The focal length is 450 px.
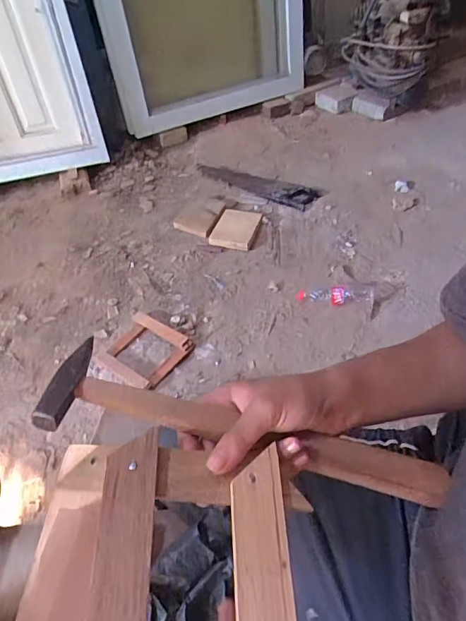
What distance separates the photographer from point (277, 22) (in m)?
1.628

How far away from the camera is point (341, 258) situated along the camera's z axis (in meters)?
1.500

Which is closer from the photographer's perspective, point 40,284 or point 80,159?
point 40,284

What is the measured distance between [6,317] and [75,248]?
373 mm

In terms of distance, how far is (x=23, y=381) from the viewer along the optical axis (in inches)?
52.00

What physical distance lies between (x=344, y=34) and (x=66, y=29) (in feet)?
3.799

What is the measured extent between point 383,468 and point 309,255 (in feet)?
4.006

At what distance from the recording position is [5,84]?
194.8 centimetres

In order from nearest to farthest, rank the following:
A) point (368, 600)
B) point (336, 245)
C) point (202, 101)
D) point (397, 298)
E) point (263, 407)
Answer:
point (263, 407), point (368, 600), point (397, 298), point (336, 245), point (202, 101)

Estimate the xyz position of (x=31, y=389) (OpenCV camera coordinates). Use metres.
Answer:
(-0.586, 0.231, 1.299)

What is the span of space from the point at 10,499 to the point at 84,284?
745 mm

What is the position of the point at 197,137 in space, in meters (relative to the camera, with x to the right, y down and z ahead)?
(-0.165, -0.797, 2.064)

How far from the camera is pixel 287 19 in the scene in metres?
1.613

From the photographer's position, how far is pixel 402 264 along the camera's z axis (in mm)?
1444

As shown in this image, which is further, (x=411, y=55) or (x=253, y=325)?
(x=411, y=55)

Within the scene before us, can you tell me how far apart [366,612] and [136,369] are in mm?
972

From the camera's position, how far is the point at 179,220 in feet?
5.680

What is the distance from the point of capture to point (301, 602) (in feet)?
1.466

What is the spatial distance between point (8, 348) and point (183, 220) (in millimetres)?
766

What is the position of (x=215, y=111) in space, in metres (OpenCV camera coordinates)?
(-0.079, -0.916, 2.052)

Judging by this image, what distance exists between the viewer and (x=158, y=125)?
199.2cm

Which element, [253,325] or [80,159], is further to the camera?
[80,159]

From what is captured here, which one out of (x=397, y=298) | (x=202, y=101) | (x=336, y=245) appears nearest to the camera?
(x=397, y=298)
